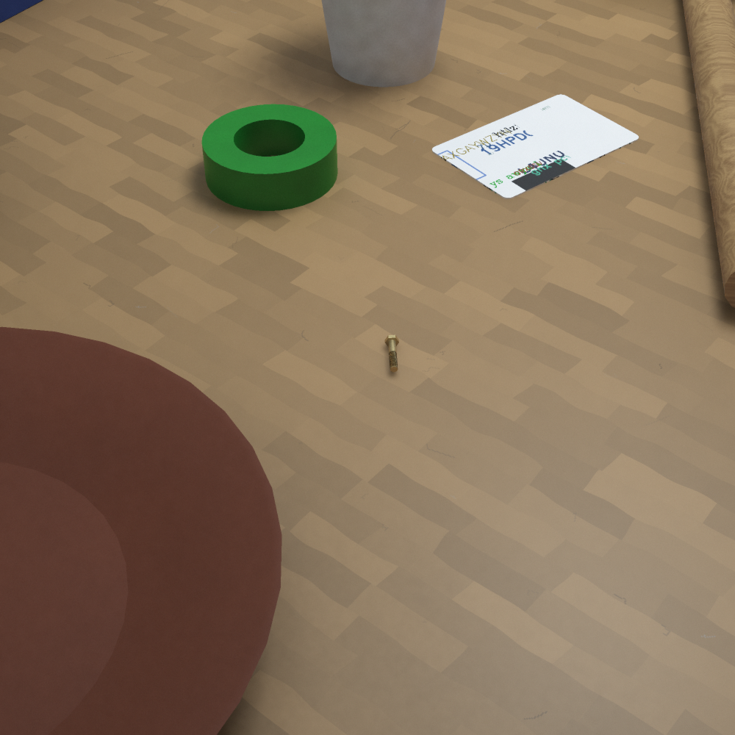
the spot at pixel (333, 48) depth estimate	622 millimeters.
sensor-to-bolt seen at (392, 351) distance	460 millimeters.
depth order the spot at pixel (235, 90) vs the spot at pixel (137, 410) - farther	The spot at pixel (235, 90).
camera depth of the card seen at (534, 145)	576 millimeters.
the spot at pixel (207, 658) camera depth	341 millimeters.
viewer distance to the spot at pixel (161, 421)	413 millimeters.
